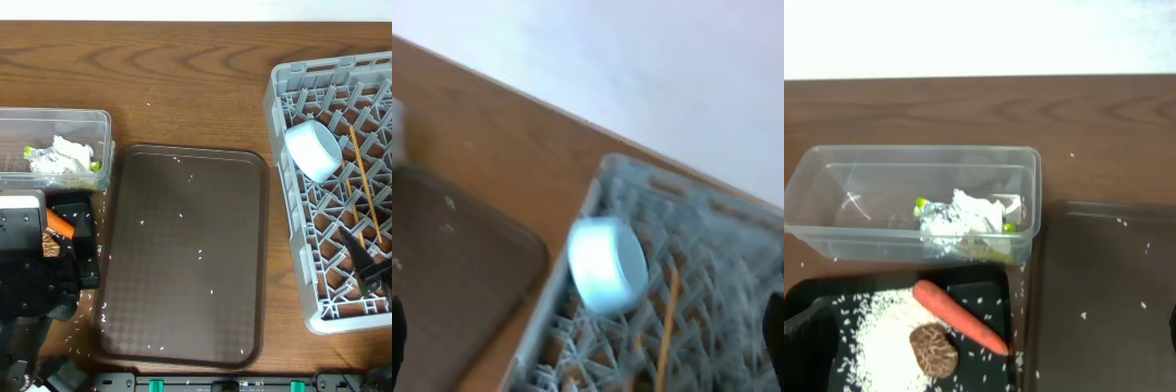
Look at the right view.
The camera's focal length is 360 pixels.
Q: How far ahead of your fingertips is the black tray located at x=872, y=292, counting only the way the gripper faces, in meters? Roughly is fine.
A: ~0.28 meters.
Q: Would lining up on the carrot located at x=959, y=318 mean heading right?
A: No.
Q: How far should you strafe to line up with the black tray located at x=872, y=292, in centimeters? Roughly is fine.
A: Left 17 centimeters.
